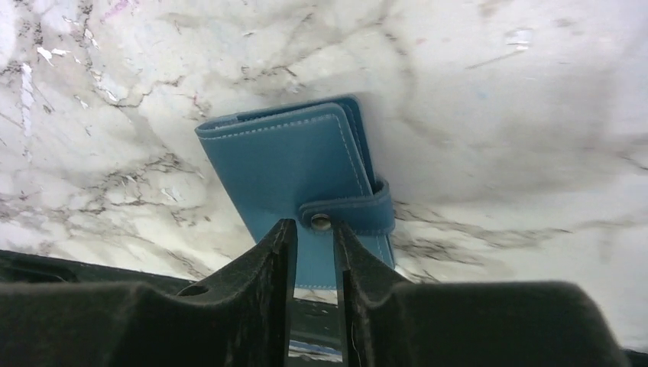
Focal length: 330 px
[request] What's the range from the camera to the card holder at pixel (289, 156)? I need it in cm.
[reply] 14
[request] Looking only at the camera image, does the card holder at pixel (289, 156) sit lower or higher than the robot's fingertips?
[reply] higher
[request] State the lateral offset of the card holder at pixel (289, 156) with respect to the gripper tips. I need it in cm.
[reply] left by 1
